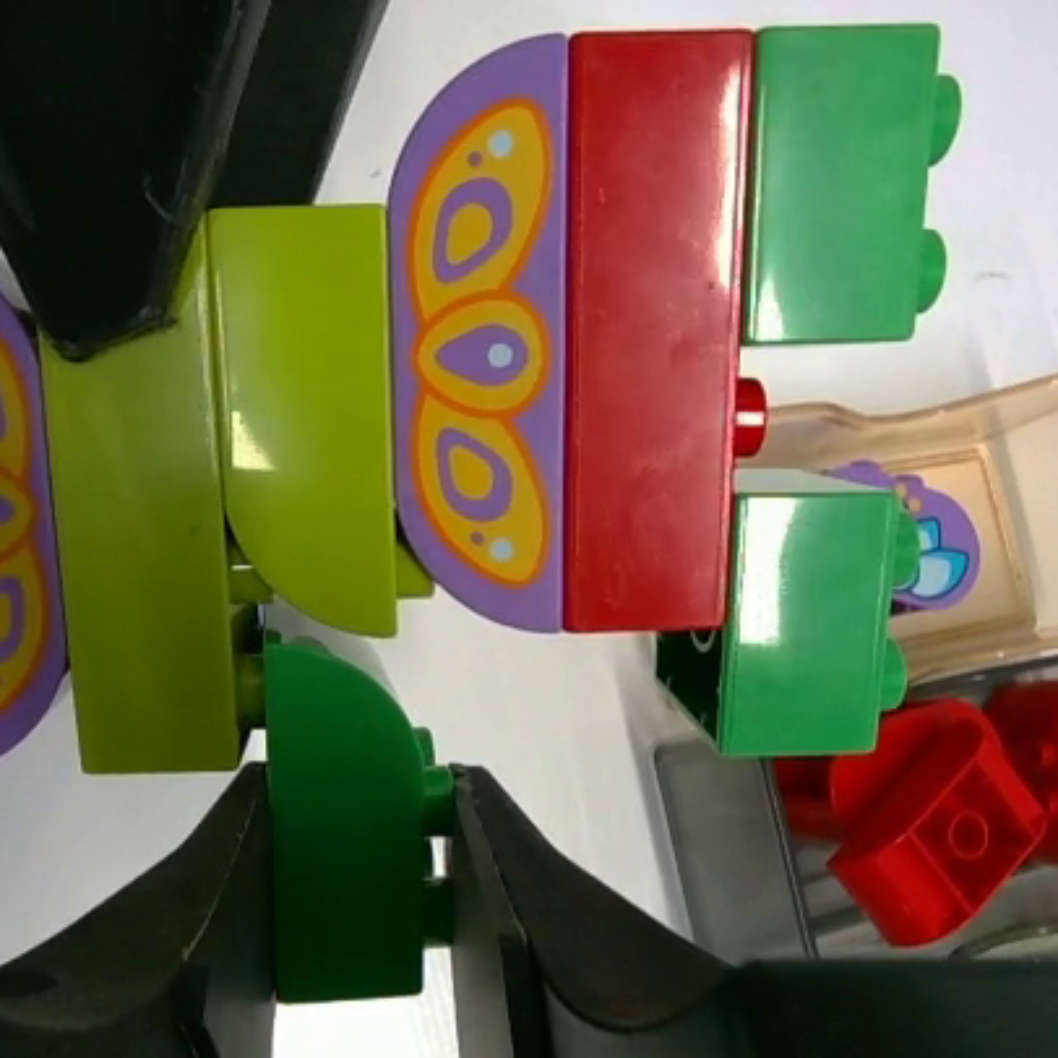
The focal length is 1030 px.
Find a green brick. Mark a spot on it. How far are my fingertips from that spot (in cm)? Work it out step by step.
Where the fingertips would meet: pixel (364, 787), depth ≈ 14.9 cm
Green brick: pixel (853, 105), depth ≈ 10.8 cm
Forward = object depth - fingertip depth = 10.8 - 14.9 = -4.1 cm
Right of the fingertips ≈ 5.3 cm
Down from the fingertips ≈ -7.8 cm
Total distance = √(forward² + right² + down²) = √((-4.1)² + 5.3² + (-7.8)²) = 10.3 cm
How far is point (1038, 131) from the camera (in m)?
0.395
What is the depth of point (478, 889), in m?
0.098
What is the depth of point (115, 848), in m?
0.276
